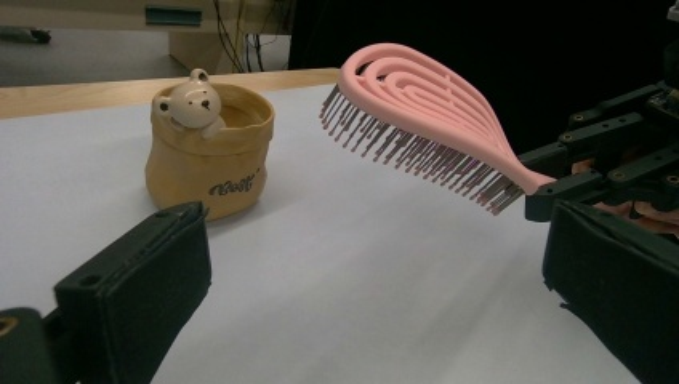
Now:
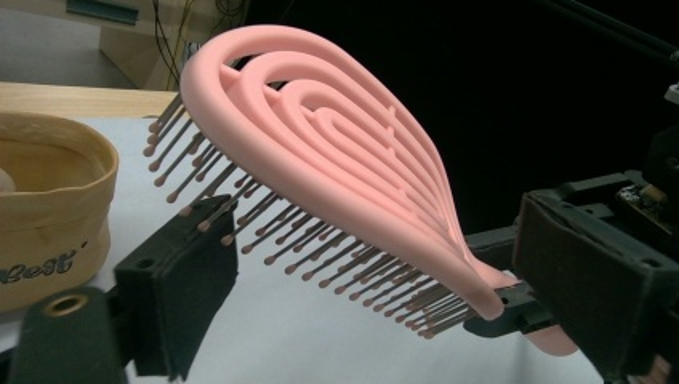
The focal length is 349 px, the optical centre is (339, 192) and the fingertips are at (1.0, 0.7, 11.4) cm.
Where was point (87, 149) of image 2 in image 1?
[246, 105]
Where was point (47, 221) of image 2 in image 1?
[243, 149]
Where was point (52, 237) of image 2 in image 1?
[244, 162]
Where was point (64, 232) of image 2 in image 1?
[250, 159]
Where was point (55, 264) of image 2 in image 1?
[244, 183]
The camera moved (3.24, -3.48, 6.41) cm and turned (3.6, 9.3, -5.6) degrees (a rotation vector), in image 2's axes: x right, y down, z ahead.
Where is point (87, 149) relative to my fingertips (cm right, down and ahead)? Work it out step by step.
Match in image 1: (246, 105)
Lens distortion: small
Corrected for the turn = (246, 105) rotated by (-3.6, -9.3, 5.6) degrees = (193, 112)
Disparity in x = 193 - 87 = 106 px
Pixels from centre = 193 - 339 = -146 px
Depth = (focal length * move right - pixels from centre * move ahead) / disparity = (349 * 3.24 - (-146) * 6.41) / 106 = (1130.76 - (-935.86)) / 106 = 2066.62 / 106 = 19.5 cm
Right of the camera: about -14.3 cm
Down from the camera: about -2.4 cm
Offset = (right, down, depth) - fingertips = (-14.3, -2.4, 19.5) - (1.0, 0.7, 11.4) = (-15.3, -3.1, 8.1) cm
Is that point where the fingertips would close? no
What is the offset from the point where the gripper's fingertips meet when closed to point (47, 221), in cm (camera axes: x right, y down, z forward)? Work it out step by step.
Match in image 1: (243, 149)
Lens distortion: small
Corrected for the turn = (243, 149) rotated by (-3.6, -9.3, 5.6) degrees = (184, 157)
Disparity in x = 184 - 47 = 137 px
Pixels from centre = 184 - 339 = -155 px
Depth = (focal length * move right - pixels from centre * move ahead) / disparity = (349 * 3.24 - (-155) * 6.41) / 137 = (1130.76 - (-993.55)) / 137 = 2124.31 / 137 = 15.5 cm
Right of the camera: about -13.2 cm
Down from the camera: about 1.3 cm
Offset = (right, down, depth) - fingertips = (-13.2, 1.3, 15.5) - (1.0, 0.7, 11.4) = (-14.2, 0.6, 4.1) cm
Is that point where the fingertips would close? no
